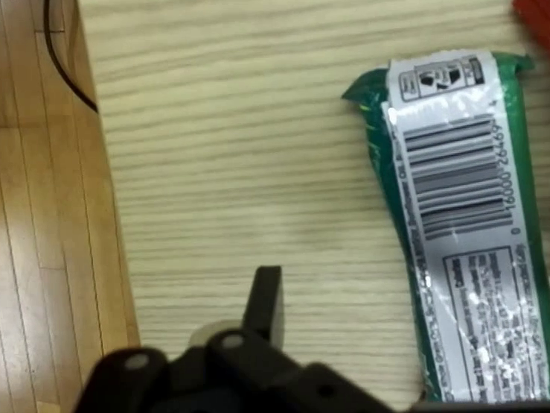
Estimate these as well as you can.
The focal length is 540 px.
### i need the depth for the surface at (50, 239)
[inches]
Approx. 44 inches.

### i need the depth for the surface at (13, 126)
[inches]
Approx. 42 inches.

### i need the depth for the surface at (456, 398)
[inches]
Approx. 6 inches.

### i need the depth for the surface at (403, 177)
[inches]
Approx. 6 inches.

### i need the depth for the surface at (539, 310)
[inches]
Approx. 6 inches.

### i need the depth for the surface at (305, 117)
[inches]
Approx. 7 inches.

